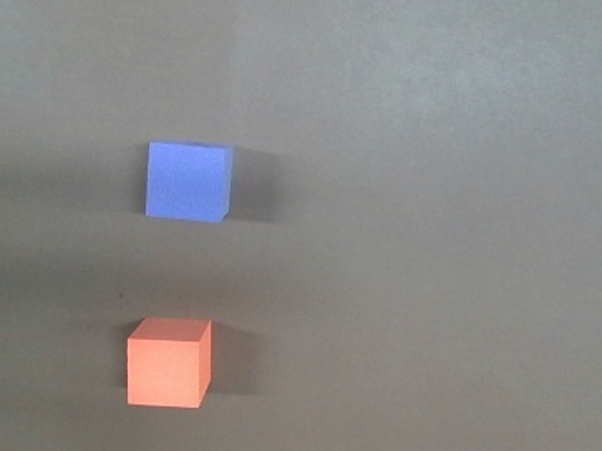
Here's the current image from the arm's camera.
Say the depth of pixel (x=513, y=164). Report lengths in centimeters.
56.3 centimeters
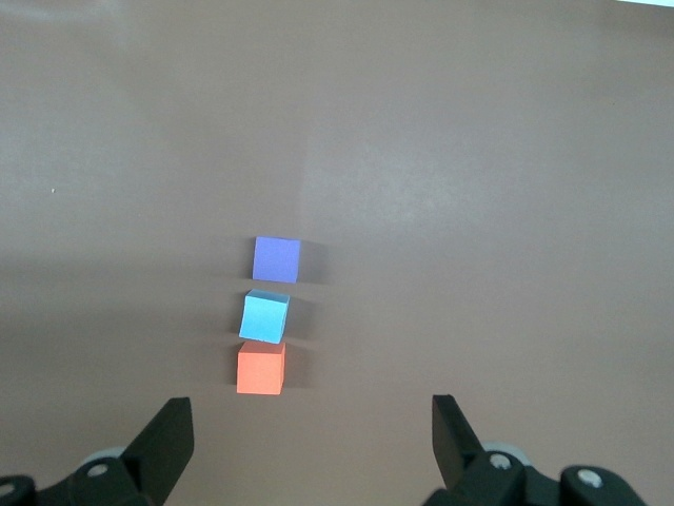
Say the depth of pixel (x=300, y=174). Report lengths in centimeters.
61.7 centimeters
